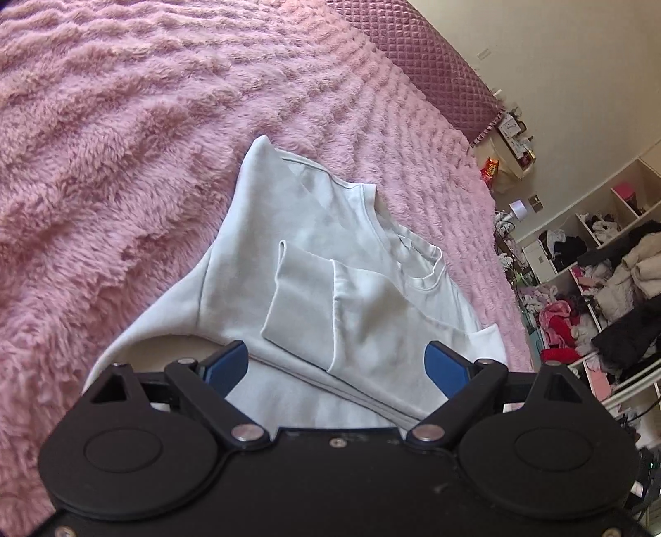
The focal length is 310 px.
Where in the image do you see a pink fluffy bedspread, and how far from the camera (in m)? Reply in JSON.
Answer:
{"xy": [165, 123], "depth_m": 0.225}

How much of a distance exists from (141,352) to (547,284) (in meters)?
2.664

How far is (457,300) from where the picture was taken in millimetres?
492

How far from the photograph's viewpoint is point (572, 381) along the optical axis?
7.1 cm

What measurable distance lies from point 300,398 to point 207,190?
183 mm

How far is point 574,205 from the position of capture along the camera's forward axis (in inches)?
80.51

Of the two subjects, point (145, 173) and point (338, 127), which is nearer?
point (145, 173)

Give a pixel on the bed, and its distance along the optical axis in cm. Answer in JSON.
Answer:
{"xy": [123, 144], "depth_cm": 18.3}

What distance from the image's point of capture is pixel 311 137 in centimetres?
42.9

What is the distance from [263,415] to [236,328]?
61 mm

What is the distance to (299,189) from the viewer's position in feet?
1.071

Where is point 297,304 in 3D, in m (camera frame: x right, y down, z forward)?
(-0.032, 0.029, 0.236)

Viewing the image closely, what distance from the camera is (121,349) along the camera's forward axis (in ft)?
0.426

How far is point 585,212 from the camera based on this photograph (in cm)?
204.0

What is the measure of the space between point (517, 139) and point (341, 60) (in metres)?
1.390

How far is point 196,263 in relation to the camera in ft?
0.679

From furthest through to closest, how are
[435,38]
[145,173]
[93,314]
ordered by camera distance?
[435,38], [145,173], [93,314]

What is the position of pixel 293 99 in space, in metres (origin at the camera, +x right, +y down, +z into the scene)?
(-0.075, -0.285, 0.463)

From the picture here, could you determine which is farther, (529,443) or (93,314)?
(93,314)
